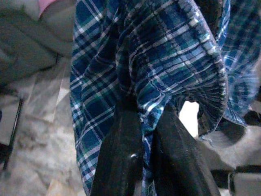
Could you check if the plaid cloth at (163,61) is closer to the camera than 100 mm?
Yes.
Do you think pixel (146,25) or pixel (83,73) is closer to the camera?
pixel (146,25)
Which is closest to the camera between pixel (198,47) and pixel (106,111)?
pixel (198,47)
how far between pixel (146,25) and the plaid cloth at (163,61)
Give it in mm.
16
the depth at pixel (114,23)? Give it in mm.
88
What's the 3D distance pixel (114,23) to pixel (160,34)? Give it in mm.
35
